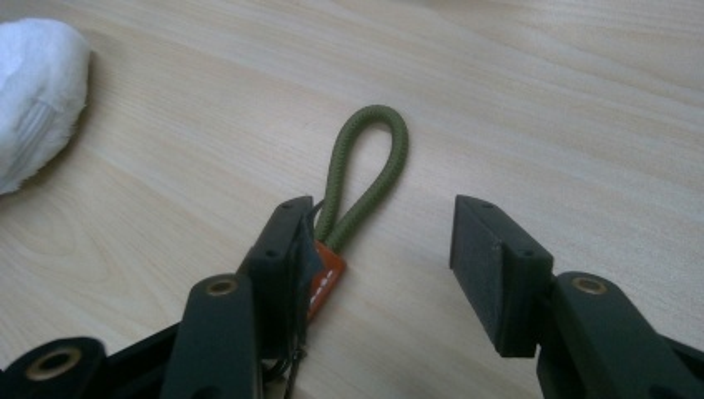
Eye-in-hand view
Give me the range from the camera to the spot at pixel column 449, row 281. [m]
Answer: About 0.135 m.
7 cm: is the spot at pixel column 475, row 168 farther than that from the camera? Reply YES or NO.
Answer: YES
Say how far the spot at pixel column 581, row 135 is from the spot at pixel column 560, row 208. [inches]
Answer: Just about 1.2 in.
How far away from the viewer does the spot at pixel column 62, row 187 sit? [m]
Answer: 0.215 m, roughly.
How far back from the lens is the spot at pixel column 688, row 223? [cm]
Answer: Somewhere near 11.7 cm.
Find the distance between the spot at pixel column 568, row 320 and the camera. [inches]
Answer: I'd estimate 2.4 in.
